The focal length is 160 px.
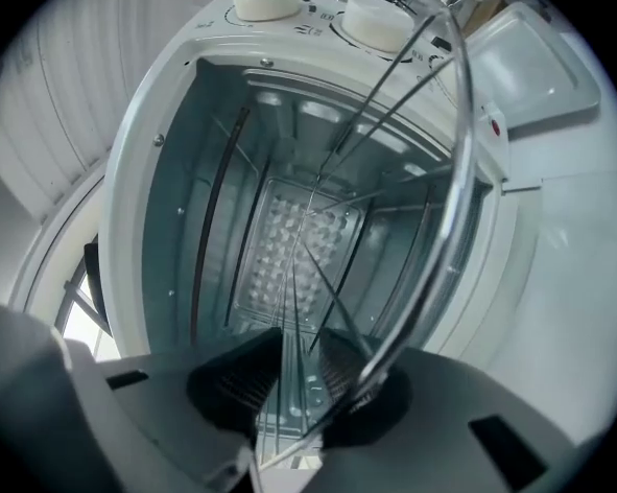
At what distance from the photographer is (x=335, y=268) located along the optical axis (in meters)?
0.36

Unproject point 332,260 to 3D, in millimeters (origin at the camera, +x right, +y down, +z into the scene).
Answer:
(55, 32, 355)

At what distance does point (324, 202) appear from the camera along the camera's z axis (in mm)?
337

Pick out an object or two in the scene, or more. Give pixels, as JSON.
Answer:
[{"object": "baking tray", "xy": [292, 333]}]

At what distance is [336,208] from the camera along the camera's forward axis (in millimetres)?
341

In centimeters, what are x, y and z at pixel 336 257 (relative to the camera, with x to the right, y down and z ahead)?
(6.4, 2.5, 35.4)

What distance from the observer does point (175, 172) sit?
11.0cm

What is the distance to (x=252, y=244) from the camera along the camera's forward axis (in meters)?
0.34

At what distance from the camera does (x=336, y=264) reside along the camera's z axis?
356mm

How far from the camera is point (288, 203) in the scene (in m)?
0.33

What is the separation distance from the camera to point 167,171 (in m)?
0.10
